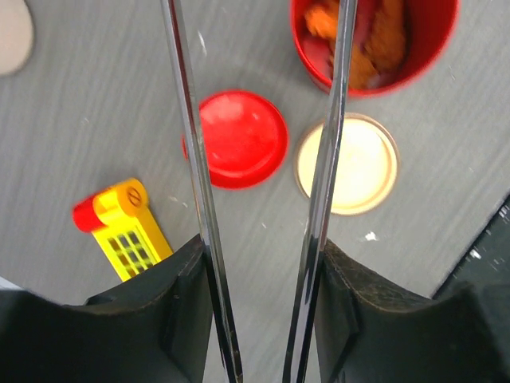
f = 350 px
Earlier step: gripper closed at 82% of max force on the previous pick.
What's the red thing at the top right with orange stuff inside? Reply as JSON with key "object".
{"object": "bowl or similar round container"}
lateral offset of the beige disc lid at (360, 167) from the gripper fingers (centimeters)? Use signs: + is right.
10.5
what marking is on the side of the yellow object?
a grid of dark squares
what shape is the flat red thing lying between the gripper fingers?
round, like a disc
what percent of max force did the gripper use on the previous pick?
82%
